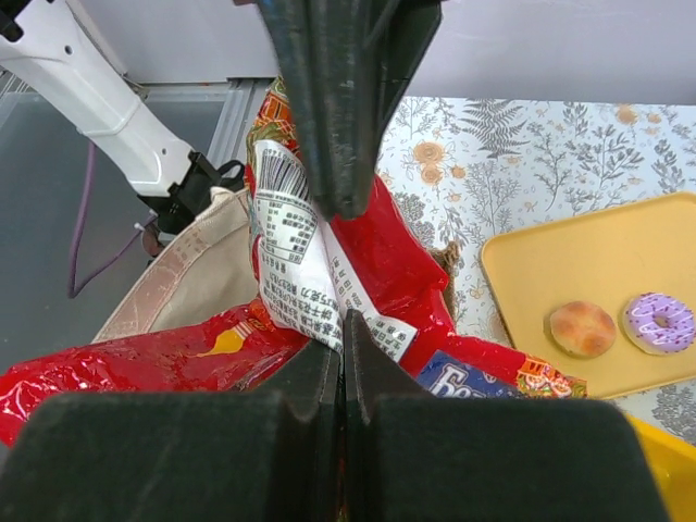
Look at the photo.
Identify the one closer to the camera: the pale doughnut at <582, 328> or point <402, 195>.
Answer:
The pale doughnut at <582, 328>.
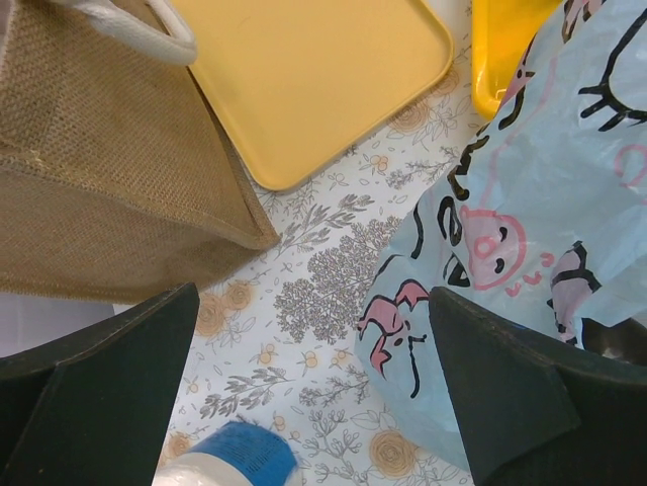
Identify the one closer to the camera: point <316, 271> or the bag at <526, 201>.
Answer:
The bag at <526, 201>.
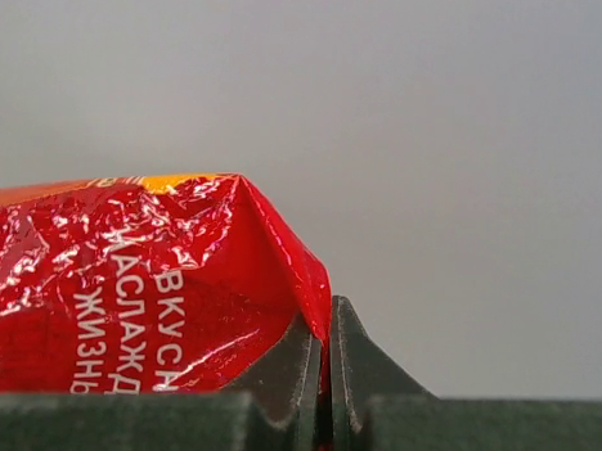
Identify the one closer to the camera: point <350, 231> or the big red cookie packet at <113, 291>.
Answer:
The big red cookie packet at <113, 291>.
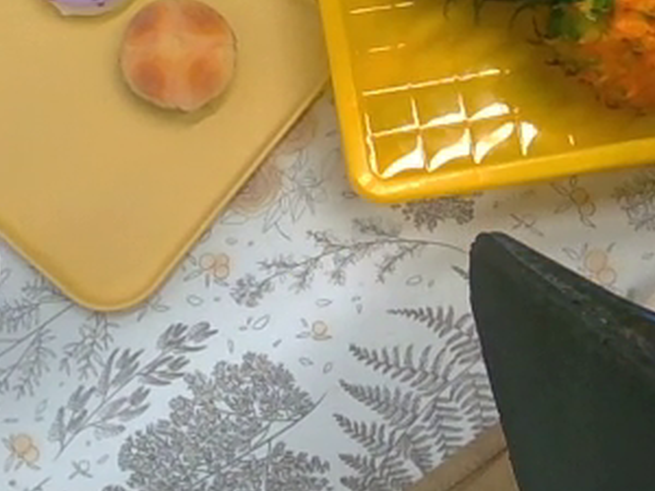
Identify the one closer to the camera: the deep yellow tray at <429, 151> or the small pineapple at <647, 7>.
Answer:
The small pineapple.
